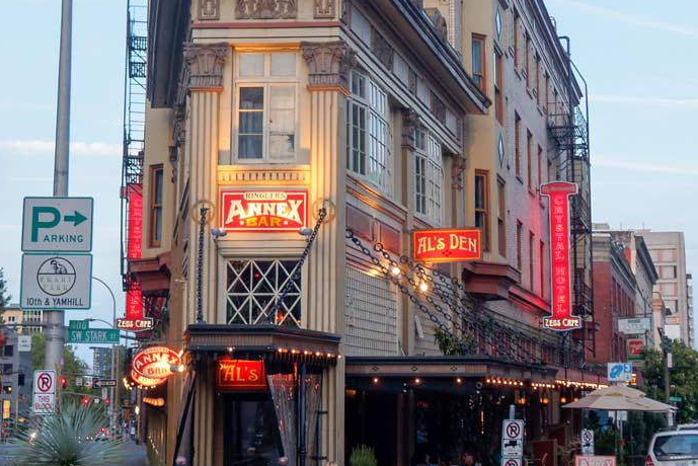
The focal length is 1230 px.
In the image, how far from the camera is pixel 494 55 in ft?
112

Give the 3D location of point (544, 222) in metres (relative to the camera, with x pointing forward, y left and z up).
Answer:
(44.95, -7.15, 0.39)

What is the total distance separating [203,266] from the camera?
2081 cm

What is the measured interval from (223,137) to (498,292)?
42.3ft

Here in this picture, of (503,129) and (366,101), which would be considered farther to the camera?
(503,129)

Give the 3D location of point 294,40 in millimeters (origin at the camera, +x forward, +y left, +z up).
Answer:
(21229, 945, 3337)

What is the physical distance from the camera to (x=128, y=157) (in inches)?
1871

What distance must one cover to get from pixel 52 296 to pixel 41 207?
98 centimetres

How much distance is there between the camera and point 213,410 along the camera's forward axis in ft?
66.4

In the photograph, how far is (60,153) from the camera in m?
13.8

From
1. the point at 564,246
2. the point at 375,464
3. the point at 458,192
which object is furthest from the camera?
the point at 564,246

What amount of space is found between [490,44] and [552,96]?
52.1ft

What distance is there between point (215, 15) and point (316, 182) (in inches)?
134

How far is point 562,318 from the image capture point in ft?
125

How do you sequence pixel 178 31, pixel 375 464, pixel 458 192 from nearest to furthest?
1. pixel 375 464
2. pixel 178 31
3. pixel 458 192

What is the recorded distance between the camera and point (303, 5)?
21275mm

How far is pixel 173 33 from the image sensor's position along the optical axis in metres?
25.2

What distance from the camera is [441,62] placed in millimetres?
27263

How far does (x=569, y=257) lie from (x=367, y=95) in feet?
78.7

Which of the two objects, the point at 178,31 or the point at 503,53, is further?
the point at 503,53

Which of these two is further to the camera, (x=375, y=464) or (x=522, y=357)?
(x=522, y=357)

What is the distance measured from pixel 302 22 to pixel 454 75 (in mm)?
8124

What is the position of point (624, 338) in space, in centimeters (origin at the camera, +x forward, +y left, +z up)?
(7672, -1715, -657)
